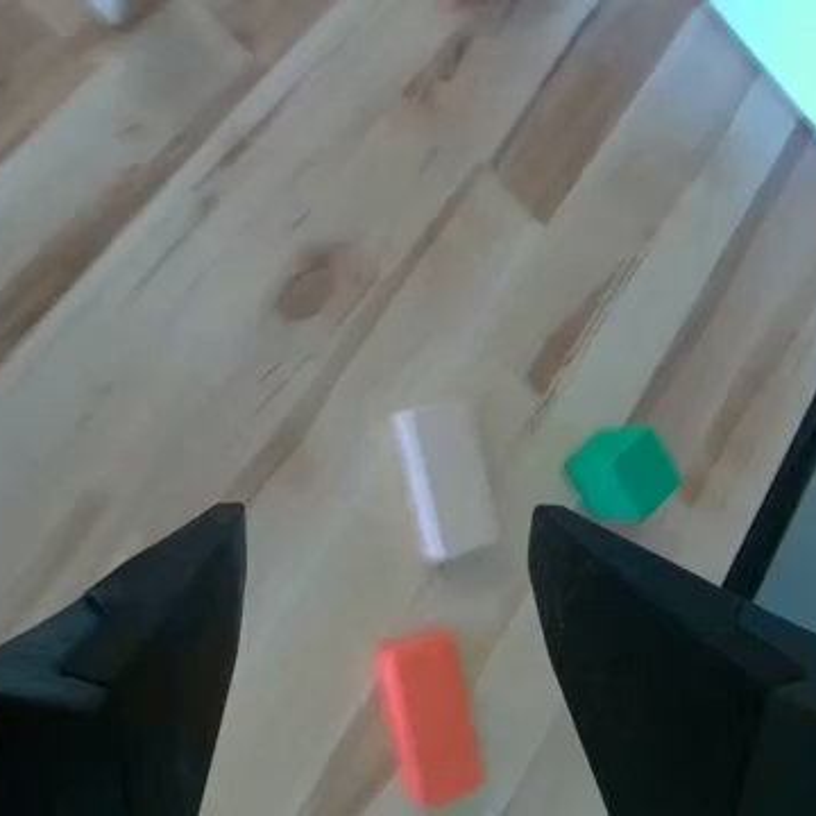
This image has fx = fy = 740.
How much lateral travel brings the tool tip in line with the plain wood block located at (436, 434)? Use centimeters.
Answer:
That's 3.1 cm right.
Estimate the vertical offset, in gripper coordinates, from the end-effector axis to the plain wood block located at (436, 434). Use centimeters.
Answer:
Shift 5.3 cm down.
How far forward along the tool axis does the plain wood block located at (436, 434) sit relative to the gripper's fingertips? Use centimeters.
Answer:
Around 18.1 cm to go.
